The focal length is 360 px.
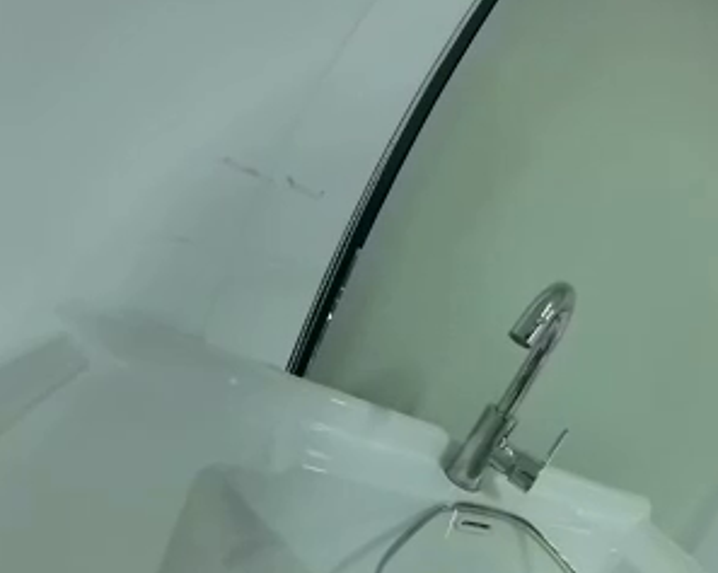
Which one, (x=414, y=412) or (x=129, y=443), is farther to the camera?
(x=414, y=412)

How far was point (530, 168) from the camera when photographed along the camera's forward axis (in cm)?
59.3

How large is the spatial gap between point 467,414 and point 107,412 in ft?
1.76

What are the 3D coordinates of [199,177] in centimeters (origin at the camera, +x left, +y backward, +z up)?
(16.9, -40.0, 12.1)

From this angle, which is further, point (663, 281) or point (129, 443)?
point (663, 281)

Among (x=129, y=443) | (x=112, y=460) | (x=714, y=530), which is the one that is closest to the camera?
(x=112, y=460)

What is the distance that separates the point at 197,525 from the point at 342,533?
151 millimetres

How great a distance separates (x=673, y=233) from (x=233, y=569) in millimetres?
943

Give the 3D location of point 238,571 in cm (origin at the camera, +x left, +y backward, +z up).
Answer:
(12.3, -26.2, -24.8)

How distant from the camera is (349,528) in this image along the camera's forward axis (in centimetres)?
31.1

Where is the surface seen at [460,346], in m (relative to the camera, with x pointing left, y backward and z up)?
(-0.169, -0.591, -0.096)

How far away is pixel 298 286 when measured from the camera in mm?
414

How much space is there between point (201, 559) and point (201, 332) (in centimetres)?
24.6

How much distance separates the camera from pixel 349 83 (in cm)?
40.6

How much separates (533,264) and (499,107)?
0.27 meters

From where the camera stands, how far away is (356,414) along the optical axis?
414 mm

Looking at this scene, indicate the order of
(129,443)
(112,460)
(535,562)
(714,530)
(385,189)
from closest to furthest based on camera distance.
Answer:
(112,460), (129,443), (535,562), (385,189), (714,530)

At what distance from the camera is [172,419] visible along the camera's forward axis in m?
0.32

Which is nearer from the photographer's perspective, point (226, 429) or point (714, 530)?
point (226, 429)

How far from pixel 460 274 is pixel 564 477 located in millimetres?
382

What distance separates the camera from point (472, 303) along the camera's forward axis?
591mm

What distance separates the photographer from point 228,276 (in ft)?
1.34

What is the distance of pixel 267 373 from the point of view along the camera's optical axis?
40.6 centimetres
